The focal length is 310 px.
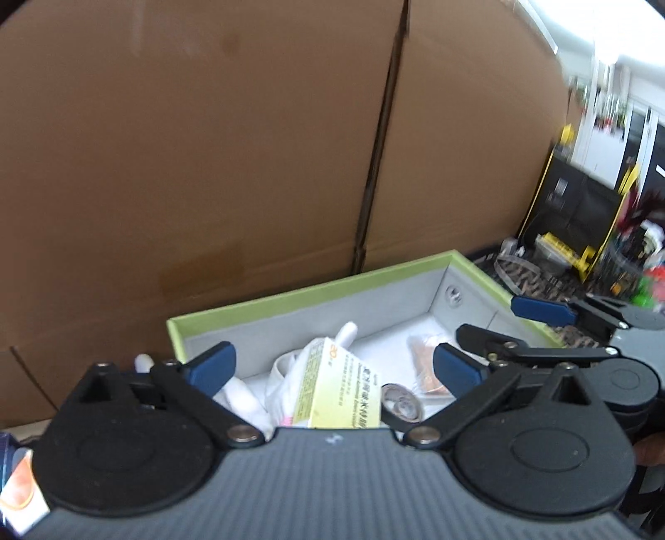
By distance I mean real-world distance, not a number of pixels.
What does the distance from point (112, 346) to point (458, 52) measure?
436 mm

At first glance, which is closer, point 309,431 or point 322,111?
point 309,431

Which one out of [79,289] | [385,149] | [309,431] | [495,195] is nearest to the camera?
[309,431]

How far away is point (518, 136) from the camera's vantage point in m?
0.427

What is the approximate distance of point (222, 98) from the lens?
0.163 m

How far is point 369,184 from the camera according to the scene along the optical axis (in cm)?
28.8

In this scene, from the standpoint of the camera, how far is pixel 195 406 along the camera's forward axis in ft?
0.227

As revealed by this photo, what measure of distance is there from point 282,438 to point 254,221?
0.193 meters

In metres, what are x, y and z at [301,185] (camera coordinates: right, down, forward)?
(-0.026, -0.068, 0.240)

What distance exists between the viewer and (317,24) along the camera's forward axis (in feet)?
0.550

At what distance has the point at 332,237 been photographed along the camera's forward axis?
296mm

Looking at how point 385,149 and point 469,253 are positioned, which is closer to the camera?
point 385,149

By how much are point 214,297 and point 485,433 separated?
22.8cm

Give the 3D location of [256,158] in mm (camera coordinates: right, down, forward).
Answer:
(-54, -79, 203)

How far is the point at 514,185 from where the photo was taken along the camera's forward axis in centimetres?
50.4

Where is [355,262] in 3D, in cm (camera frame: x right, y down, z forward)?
(2.3, -0.8, 33.5)

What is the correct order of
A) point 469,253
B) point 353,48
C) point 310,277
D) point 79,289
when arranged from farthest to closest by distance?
point 469,253
point 310,277
point 353,48
point 79,289

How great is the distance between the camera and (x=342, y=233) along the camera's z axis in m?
0.301

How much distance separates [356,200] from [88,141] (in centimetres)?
23.2

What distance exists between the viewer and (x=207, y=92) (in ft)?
0.508

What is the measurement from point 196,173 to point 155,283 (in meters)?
0.085

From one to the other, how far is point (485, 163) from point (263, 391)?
1.356 ft
